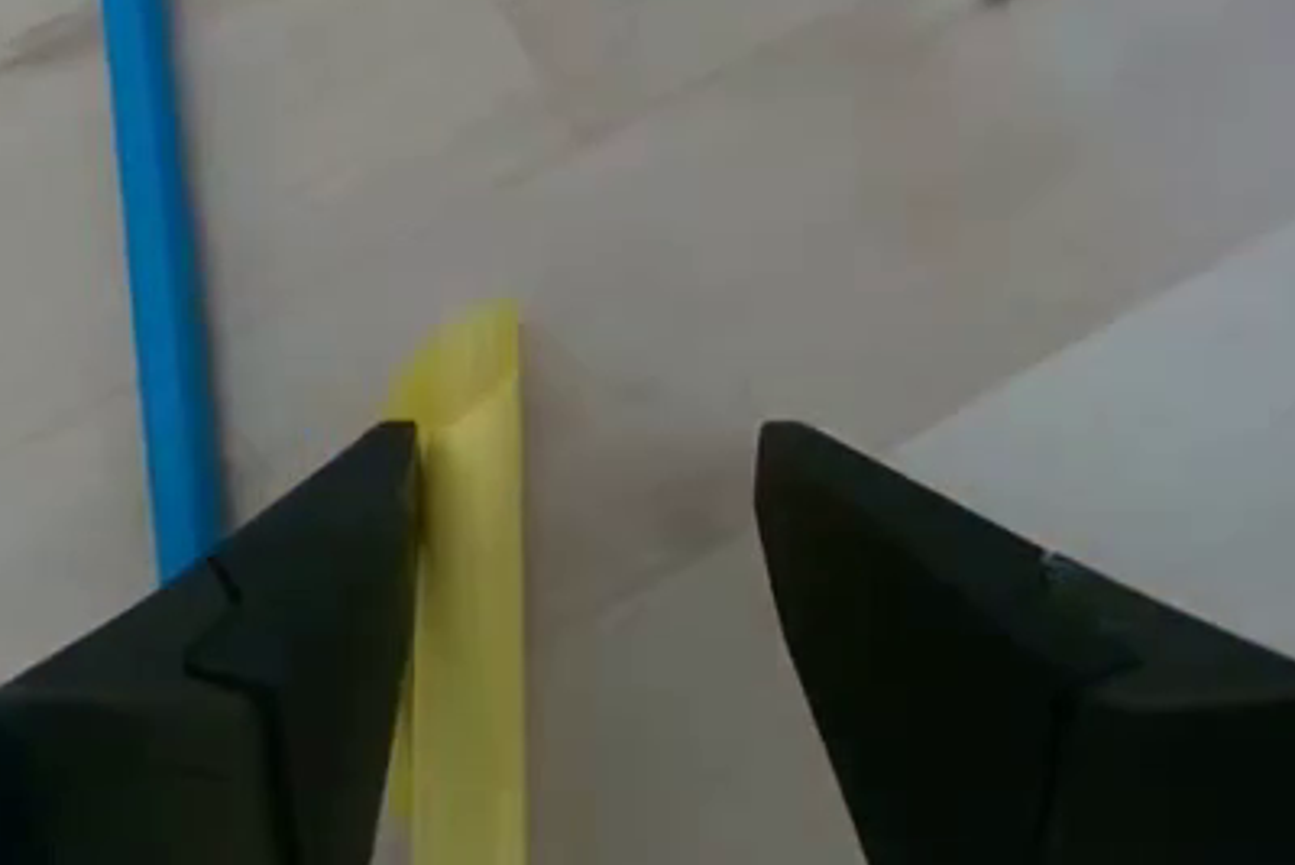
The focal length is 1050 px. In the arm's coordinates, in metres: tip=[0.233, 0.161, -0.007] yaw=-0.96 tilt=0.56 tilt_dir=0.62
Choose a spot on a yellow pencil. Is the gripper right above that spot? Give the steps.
Yellow pencil: pixel (461, 581)
Going straight down, the gripper lands at: (593, 479)
Gap right in the image ≈ -0.015 m
Gap up in the image ≈ -0.010 m
Image right, in the arm's axes = (cos(yaw), sin(yaw)) = (cos(-0.96), sin(-0.96)) = (0.574, -0.819)
Image up, in the arm's axes = (-sin(yaw), cos(yaw)) = (0.819, 0.574)
Move = gap right * image right + gap up * image up = -0.015 * (0.574, -0.819) + (-0.010) * (0.819, 0.574) = (-0.017, 0.007) m
New position = tip + move = (0.233, 0.161) + (-0.017, 0.007) = (0.216, 0.168) m
Distance to move = sqrt((-0.017)^2 + 0.007^2) = 0.018 m
Lined up (within 0.02 m)? 0.018 < 0.02, so yes
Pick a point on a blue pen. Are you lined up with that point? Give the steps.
Blue pen: pixel (147, 157)
Going straight down, the gripper lands at: (593, 479)
Gap right in the image ≈ -0.050 m
Gap up in the image ≈ 0.035 m
Image right, in the arm's axes = (cos(yaw), sin(yaw)) = (cos(-0.96), sin(-0.96)) = (0.574, -0.819)
Image up, in the arm's axes = (-sin(yaw), cos(yaw)) = (0.819, 0.574)
Move = gap right * image right + gap up * image up = -0.050 * (0.574, -0.819) + 0.035 * (0.819, 0.574) = (0.000, 0.061) m
New position = tip + move = (0.233, 0.161) + (0.000, 0.061) = (0.233, 0.222) m
Distance to move = sqrt(0.000^2 + 0.061^2) = 0.061 m
Lined up (within 0.02 m)? 0.061 >= 0.02, so no
